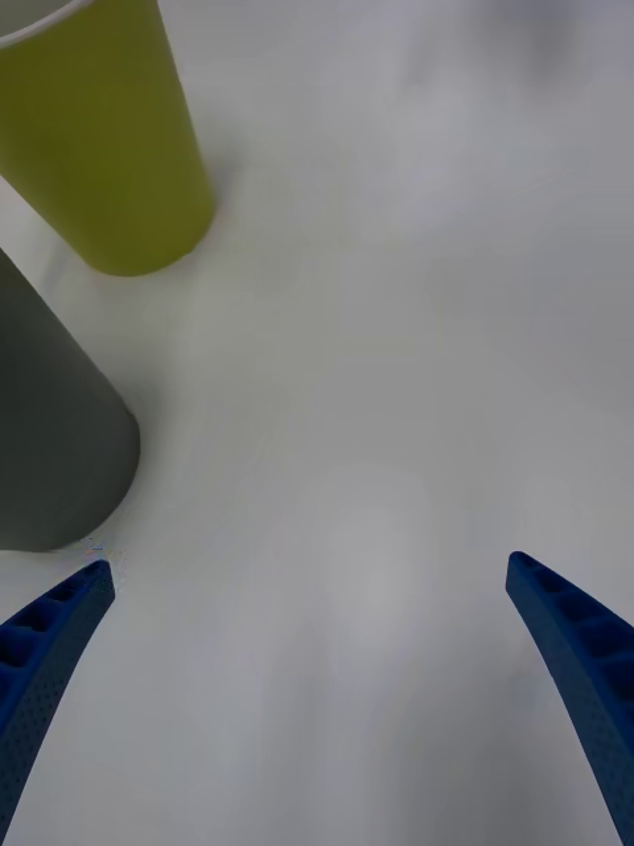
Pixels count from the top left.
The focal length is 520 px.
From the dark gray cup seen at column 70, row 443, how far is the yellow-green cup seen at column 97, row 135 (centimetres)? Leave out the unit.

22.9

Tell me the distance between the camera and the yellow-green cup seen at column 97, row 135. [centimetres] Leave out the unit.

38.1

